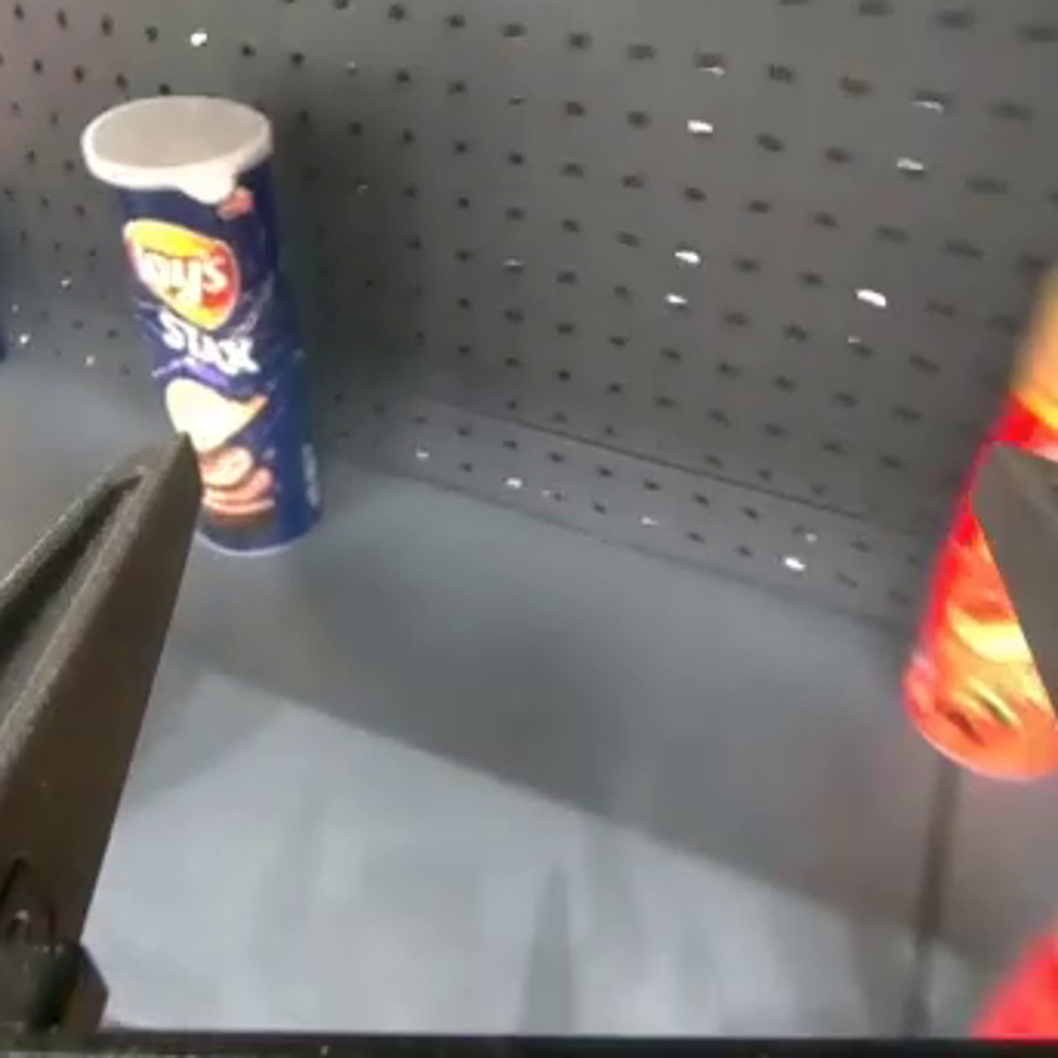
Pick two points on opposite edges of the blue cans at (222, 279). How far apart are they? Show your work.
Real size ≈ 21.2 cm
Edges: (164, 97), (303, 532)
Size in pixels = √((303 − 164)² + (532 − 97)²) = 457 px
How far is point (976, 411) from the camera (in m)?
0.41
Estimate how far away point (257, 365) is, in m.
0.44
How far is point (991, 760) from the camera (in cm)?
42.2
